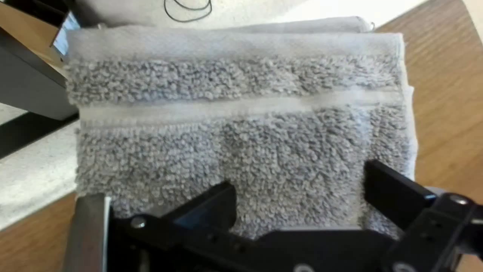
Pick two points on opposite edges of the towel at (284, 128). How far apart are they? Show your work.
Real size ≈ 15.5 cm
Edges: (77, 133), (413, 126)
Size in the image = sqrt((413 - 77)^2 + (133 - 126)^2) = 336 px
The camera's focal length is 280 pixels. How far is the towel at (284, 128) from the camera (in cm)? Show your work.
Depth = focal length * real size / size in the image = 280 * 15.5 / 336 = 12.9 cm
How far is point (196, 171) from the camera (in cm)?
12.4
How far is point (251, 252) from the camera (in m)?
0.08
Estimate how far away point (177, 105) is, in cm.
12.1
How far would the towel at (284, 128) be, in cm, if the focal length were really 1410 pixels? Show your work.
Depth = focal length * real size / size in the image = 1410 * 15.5 / 336 = 65.0 cm
